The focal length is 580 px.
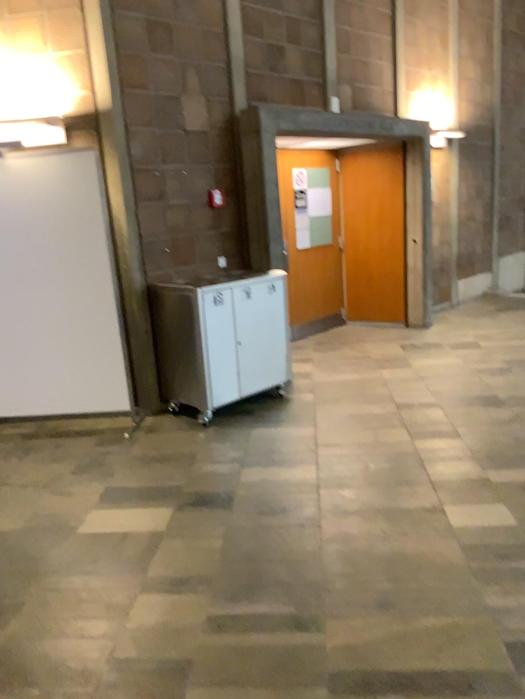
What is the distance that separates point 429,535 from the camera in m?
2.63

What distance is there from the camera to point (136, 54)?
4.05 m

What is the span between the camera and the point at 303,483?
322 centimetres

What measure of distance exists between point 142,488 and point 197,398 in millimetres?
985

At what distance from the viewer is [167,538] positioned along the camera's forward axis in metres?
2.77

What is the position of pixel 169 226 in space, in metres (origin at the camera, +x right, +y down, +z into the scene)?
(-0.72, -0.92, 4.41)

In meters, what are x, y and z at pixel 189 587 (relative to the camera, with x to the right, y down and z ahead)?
(-0.31, 0.99, 2.39)

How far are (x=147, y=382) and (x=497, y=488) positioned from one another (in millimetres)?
2625

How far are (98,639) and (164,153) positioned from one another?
10.9 feet

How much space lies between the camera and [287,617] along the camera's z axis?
2.18 metres

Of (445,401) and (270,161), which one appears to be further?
(270,161)

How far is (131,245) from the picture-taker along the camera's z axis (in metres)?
4.18

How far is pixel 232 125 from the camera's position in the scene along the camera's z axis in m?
4.72

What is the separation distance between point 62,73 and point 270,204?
180 cm

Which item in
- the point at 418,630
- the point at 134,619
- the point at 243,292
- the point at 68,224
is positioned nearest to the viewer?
the point at 418,630

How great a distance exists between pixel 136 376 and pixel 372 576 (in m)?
2.54

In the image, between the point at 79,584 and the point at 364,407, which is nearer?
the point at 79,584

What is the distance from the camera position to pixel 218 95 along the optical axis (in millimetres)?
4617

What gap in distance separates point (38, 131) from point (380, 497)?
10.3 feet

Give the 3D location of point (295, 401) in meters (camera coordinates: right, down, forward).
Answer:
(0.25, 0.43, 4.56)

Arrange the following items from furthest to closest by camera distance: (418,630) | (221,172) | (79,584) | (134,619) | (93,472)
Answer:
1. (221,172)
2. (93,472)
3. (79,584)
4. (134,619)
5. (418,630)

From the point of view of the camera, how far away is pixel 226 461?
357 centimetres

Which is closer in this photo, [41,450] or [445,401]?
[41,450]
